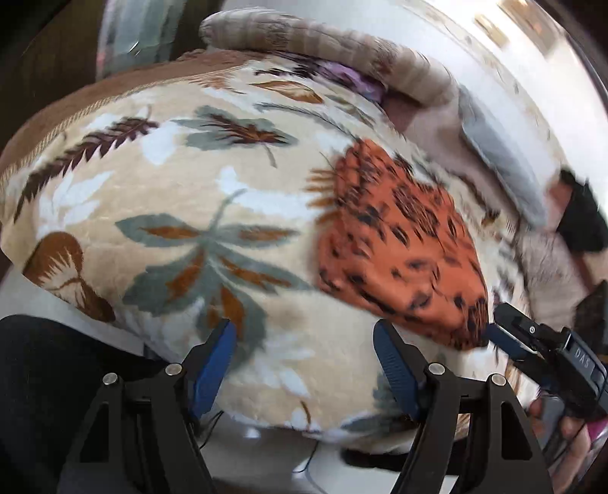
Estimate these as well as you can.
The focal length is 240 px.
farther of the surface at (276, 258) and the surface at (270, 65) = the surface at (270, 65)
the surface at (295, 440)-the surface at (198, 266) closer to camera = the surface at (198, 266)
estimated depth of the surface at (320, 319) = 18 centimetres
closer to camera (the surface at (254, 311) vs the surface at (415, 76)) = the surface at (254, 311)
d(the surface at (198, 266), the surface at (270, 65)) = 61 centimetres
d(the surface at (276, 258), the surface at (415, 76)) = 61 centimetres
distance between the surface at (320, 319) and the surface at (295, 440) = 53 centimetres
